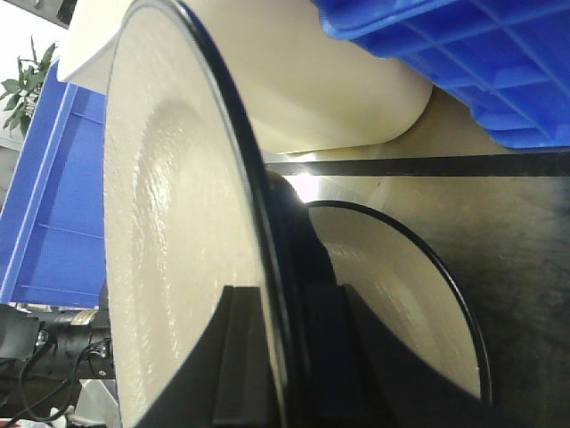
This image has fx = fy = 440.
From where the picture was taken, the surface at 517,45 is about 18.0 cm away.
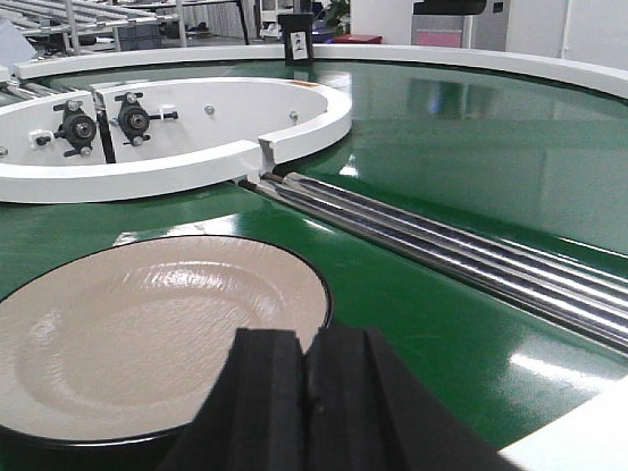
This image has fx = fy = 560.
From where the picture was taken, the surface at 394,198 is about 63.8 cm away.
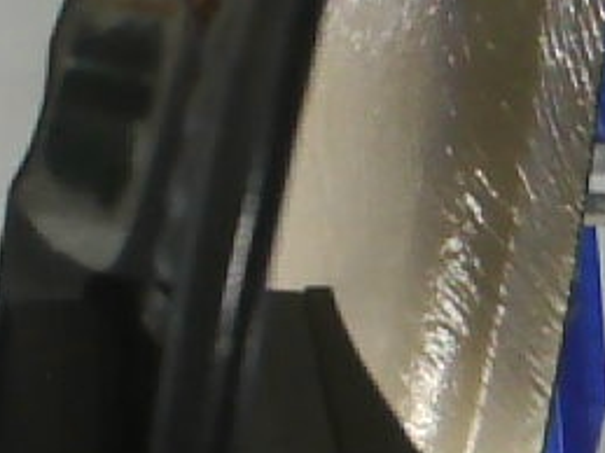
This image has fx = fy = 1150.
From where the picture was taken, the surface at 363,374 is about 10.0 cm away.
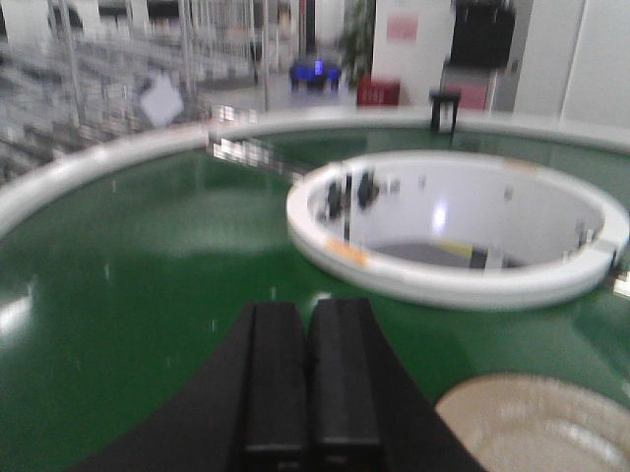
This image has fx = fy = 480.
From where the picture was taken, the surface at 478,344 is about 58.1 cm away.
